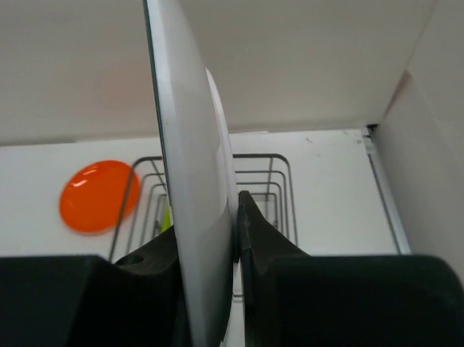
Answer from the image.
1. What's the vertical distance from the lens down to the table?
Around 516 millimeters.
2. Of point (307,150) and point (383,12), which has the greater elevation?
Point (383,12).
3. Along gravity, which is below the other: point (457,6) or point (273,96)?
Point (273,96).
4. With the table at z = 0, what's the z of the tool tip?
Around 383 millimeters.
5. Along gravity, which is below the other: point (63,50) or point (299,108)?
Point (299,108).
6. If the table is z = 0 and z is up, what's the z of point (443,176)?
Around 104 millimeters.
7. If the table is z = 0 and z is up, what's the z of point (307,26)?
Around 236 millimeters.
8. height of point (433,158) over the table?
Around 100 millimeters.
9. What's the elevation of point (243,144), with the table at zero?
Around 0 millimeters.
